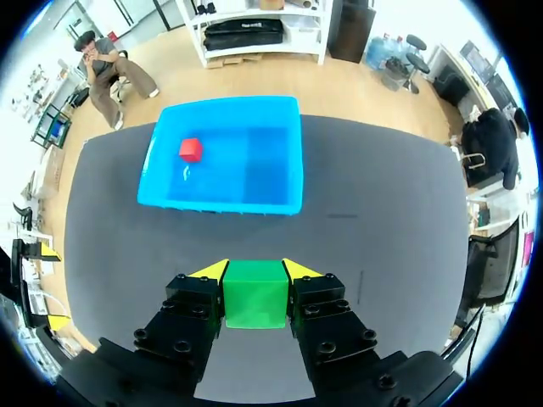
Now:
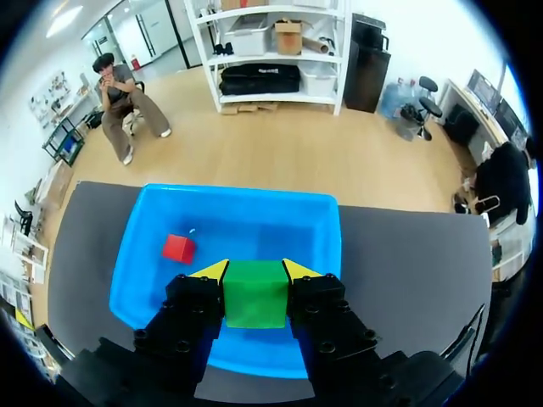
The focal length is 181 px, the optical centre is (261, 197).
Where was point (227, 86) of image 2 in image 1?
[211, 42]
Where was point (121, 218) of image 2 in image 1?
[136, 150]
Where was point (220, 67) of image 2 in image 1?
[203, 25]
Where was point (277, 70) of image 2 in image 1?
[260, 24]
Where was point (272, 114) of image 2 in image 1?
[257, 64]
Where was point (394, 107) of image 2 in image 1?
[379, 59]
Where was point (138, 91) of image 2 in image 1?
[123, 59]
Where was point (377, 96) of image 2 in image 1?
[361, 48]
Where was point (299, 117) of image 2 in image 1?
[283, 66]
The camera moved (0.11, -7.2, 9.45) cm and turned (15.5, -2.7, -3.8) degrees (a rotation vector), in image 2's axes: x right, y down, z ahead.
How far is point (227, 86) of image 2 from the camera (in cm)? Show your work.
Same point in image 1: (211, 42)
Lens distortion: too large to triangulate
Depth ≈ 134.0 cm
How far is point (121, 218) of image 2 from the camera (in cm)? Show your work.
Same point in image 1: (136, 150)
Lens distortion: too large to triangulate
Depth ≈ 26.3 cm
